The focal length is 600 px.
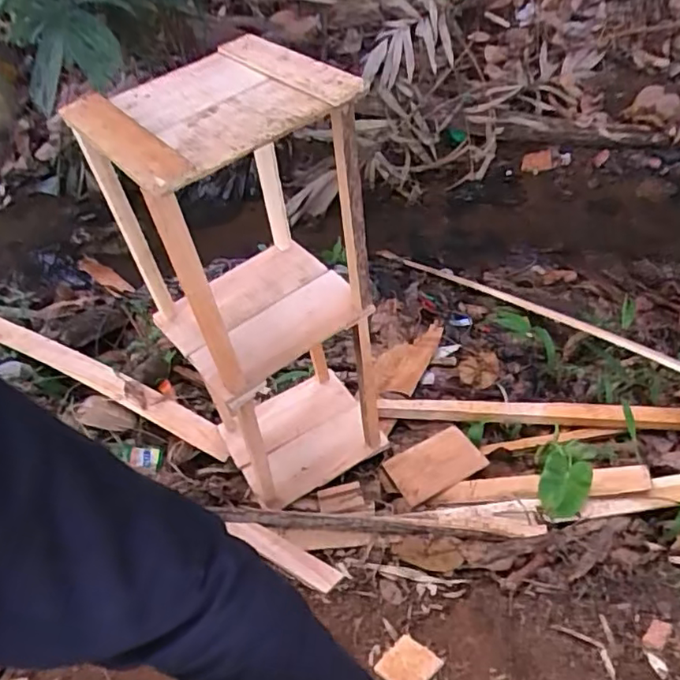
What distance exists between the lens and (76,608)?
0.925ft

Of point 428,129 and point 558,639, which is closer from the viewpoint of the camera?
point 558,639

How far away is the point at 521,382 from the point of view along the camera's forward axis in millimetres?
1188

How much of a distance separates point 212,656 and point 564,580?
0.58 meters

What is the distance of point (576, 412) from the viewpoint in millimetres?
1070

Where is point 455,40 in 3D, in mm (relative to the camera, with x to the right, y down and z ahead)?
(391, -1012, 2023)

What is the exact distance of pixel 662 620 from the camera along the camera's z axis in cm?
70.0

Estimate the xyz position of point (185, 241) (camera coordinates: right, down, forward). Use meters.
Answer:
(-0.148, -0.094, 0.575)

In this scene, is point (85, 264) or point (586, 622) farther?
point (85, 264)

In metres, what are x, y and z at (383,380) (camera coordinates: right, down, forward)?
(0.088, 0.082, 1.204)

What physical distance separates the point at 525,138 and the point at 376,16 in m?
0.67

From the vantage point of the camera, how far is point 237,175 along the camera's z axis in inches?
84.68

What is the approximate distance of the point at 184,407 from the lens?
114.1 centimetres

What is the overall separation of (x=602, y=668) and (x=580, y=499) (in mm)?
271

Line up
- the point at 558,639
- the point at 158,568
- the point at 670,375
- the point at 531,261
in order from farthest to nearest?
the point at 531,261 > the point at 670,375 > the point at 558,639 > the point at 158,568

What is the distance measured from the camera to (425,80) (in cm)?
212.6

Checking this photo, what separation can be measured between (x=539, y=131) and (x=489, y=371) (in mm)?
1061

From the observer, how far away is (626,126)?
6.309ft

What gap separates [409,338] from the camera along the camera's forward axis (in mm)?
1265

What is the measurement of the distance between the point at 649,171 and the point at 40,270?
198.2 centimetres

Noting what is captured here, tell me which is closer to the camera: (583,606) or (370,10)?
(583,606)

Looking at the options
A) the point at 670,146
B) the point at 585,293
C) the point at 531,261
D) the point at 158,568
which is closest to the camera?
the point at 158,568

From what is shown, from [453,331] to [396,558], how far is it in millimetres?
574
